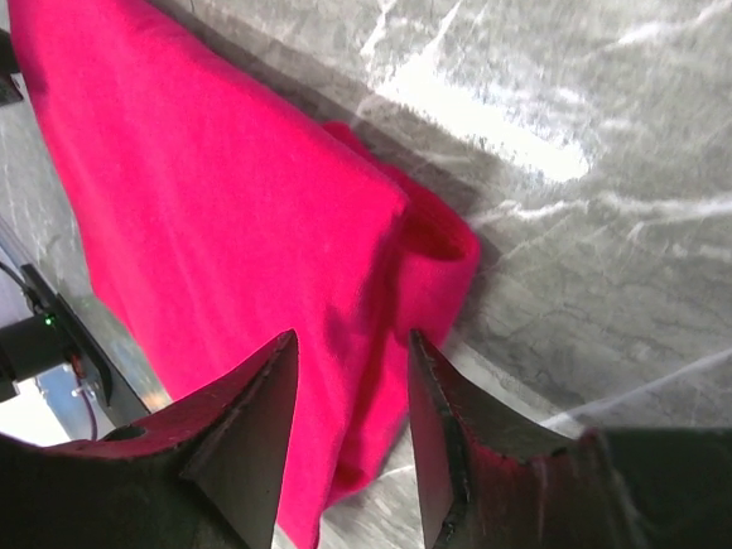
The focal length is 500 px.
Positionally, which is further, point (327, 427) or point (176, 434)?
point (327, 427)

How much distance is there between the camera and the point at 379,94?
14.3 cm

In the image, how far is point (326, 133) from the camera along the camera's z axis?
144 mm

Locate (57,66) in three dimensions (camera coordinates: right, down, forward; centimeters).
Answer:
(-14.6, -9.8, 23.4)

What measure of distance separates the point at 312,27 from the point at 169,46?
56mm

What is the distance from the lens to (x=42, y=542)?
4.1cm

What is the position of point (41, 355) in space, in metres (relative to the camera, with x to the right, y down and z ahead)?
(-0.348, 0.086, 0.526)

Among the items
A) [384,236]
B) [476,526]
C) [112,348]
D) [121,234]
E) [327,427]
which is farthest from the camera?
[112,348]

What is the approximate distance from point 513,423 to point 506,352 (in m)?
0.066

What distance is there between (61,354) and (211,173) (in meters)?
0.475

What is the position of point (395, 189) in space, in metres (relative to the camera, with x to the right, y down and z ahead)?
(0.007, -0.021, 0.125)

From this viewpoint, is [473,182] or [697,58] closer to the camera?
[697,58]

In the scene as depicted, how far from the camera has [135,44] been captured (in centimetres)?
18.1

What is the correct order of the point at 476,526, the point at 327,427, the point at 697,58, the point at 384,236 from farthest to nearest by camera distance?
1. the point at 327,427
2. the point at 384,236
3. the point at 697,58
4. the point at 476,526

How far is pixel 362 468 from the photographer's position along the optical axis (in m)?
0.204

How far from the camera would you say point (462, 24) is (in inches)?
4.66

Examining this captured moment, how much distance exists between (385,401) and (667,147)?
0.383 ft

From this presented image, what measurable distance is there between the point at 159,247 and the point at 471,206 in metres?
0.167

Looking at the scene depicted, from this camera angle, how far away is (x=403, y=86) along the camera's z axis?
0.136 meters

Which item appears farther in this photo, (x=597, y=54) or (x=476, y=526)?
(x=597, y=54)

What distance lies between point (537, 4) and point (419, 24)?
31 mm

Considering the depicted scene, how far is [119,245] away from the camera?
0.267m

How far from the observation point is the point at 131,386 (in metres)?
0.476
